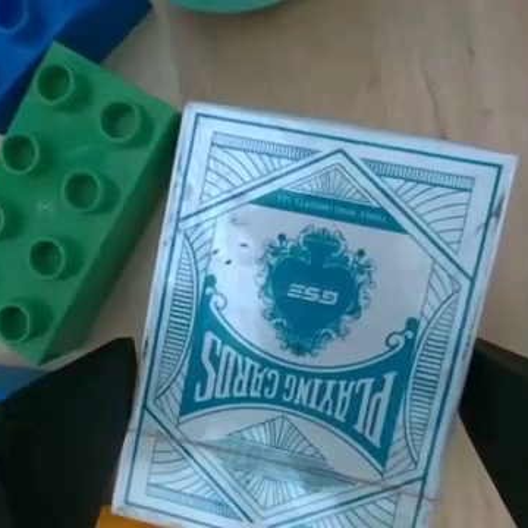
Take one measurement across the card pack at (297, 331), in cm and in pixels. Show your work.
Actual size ~ 6.2 cm
Edge pixels: (151, 305), (467, 362)
Size in pixels = sqrt((467 - 151)**2 + (362 - 305)**2) = 321 px
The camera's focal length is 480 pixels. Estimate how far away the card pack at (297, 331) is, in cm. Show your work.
Depth = focal length * actual size / size in pixels = 480 * 6.2 / 321 = 9.3 cm
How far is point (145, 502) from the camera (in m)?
0.100
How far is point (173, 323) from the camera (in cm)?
9.6
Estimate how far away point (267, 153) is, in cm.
9.1
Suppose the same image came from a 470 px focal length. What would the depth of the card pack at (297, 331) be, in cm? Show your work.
Depth = focal length * actual size / size in pixels = 470 * 6.2 / 321 = 9.1 cm
